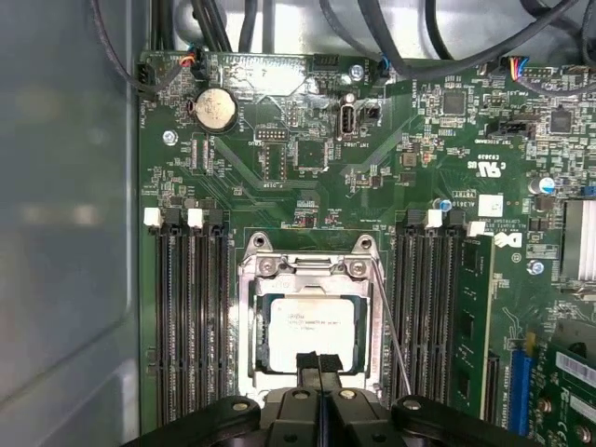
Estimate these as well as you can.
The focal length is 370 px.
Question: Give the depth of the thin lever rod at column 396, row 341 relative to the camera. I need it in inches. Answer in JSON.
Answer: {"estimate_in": 7.8}

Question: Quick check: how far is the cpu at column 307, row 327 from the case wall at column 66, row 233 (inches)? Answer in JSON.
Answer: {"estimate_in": 4.6}

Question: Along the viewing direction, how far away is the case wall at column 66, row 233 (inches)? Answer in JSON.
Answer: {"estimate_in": 5.3}

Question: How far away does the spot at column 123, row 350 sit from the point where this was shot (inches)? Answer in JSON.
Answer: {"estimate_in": 7.2}

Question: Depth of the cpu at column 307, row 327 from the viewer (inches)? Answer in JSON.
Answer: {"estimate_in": 7.5}

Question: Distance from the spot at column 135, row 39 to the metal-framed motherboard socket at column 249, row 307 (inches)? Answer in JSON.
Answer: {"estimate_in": 5.9}

